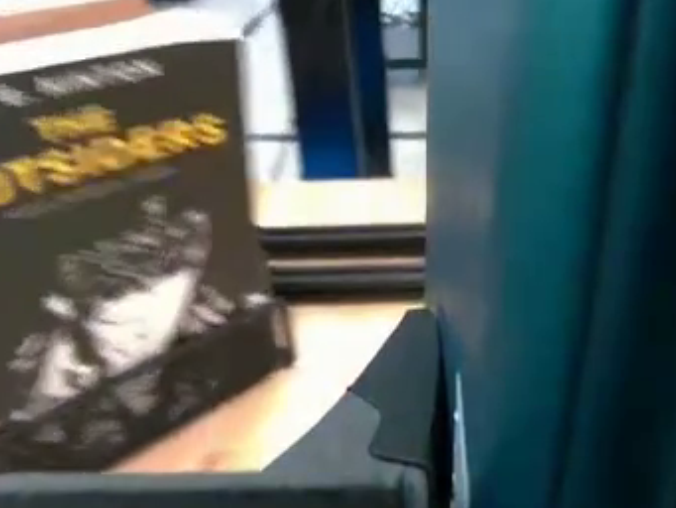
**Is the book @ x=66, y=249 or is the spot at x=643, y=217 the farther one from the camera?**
the book @ x=66, y=249

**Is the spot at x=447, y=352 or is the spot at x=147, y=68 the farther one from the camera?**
the spot at x=147, y=68

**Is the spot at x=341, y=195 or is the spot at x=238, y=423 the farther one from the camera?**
the spot at x=341, y=195

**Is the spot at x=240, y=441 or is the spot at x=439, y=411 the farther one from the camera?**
the spot at x=240, y=441

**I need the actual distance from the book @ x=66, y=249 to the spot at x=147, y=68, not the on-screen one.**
8.3 cm

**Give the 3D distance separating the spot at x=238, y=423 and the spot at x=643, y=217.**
34.6 cm

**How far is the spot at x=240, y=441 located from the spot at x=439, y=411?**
30.1 cm

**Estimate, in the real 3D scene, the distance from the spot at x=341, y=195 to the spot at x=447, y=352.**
48.4 cm

